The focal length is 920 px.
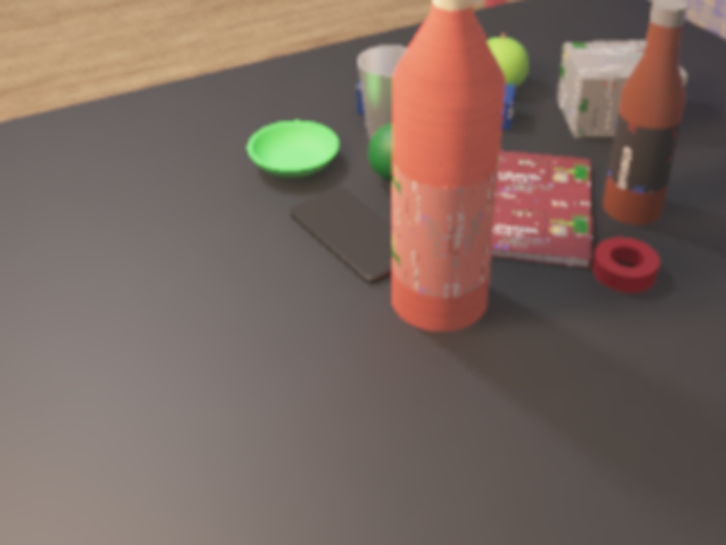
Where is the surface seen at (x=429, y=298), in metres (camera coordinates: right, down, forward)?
(0.059, 0.022, 0.812)

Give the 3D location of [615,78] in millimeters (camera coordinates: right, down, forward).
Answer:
(287, -220, 1031)

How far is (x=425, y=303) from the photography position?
818 mm

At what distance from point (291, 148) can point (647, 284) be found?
425 mm

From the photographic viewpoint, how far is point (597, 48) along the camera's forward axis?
1.085 meters

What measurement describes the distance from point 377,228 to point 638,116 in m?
0.277

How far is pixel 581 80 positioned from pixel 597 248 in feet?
0.792

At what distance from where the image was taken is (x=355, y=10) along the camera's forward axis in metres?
2.830

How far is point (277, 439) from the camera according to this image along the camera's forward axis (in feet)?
2.442

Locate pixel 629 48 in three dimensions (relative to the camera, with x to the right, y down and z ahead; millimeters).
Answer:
(320, -267, 1084)

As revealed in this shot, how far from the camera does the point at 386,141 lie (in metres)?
0.969

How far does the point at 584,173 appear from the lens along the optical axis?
1.005 metres

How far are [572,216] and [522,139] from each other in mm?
168

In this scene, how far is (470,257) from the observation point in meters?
0.788

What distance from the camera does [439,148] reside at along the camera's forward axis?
2.337 feet

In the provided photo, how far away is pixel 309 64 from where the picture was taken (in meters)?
1.230
